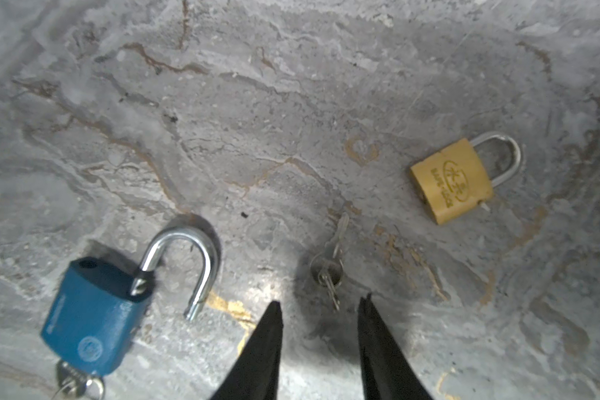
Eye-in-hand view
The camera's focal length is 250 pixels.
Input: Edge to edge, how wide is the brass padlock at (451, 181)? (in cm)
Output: 2.4 cm
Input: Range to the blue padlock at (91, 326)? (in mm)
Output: 106 mm
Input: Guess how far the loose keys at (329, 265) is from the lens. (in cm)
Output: 11.0 cm
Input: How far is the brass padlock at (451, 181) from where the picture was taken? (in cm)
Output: 9.4 cm
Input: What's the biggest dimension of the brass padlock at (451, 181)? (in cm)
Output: 4.5 cm
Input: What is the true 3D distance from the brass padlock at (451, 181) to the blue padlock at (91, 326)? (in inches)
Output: 6.3 in
